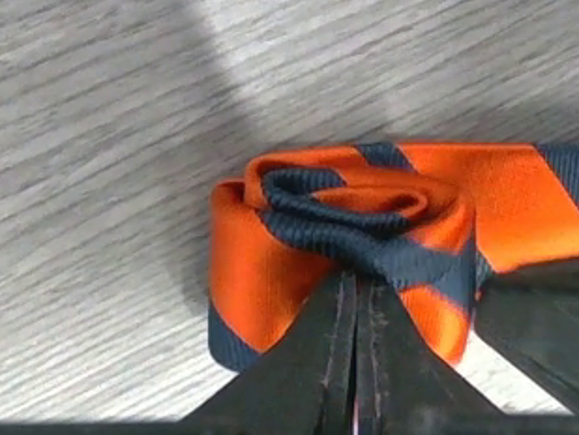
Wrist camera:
* **point x=263, y=210 depth estimate (cm):** 14.4
* **depth to point x=353, y=134 (cm):** 16.3
* **Euclidean point x=263, y=210–point x=308, y=164 (cm):** 1.8
